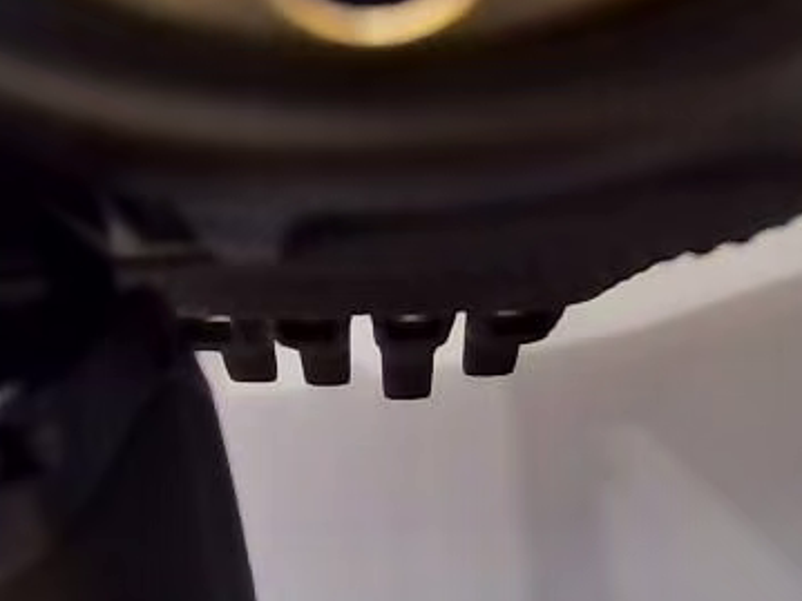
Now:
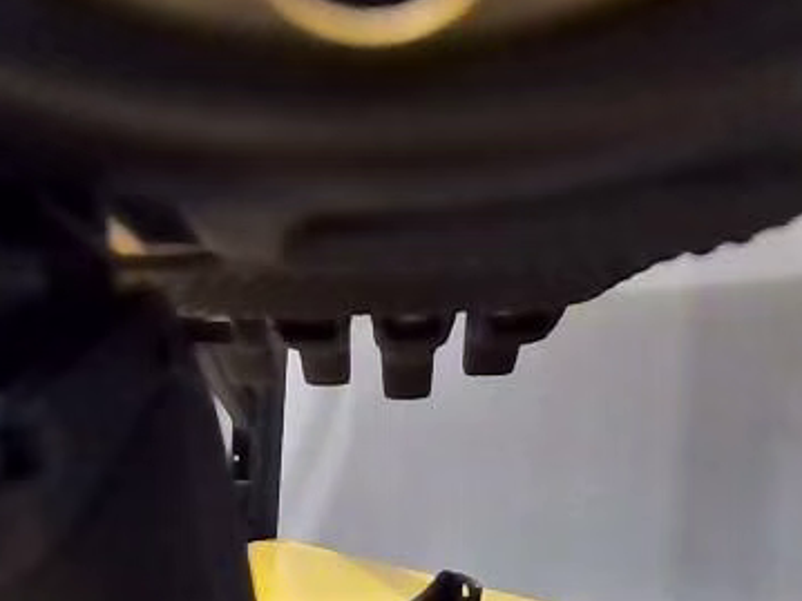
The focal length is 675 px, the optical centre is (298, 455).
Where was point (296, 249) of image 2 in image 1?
on the gripper
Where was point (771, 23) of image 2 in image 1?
on the gripper
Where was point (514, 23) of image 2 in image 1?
on the gripper
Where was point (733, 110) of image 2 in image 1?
on the gripper
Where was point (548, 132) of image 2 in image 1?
on the gripper
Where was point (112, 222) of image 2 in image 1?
on the gripper
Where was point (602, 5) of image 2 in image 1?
on the gripper
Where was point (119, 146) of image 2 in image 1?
on the gripper
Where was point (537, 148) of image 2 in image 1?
on the gripper
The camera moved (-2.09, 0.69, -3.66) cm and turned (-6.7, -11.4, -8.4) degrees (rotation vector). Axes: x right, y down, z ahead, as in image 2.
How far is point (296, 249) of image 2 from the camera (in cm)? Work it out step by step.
In image 1: it moves with the camera, so can't triangulate
Depth by eye ~ 6.5 cm
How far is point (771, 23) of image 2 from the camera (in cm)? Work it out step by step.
In image 1: it moves with the camera, so can't triangulate
Depth by eye ~ 4.6 cm
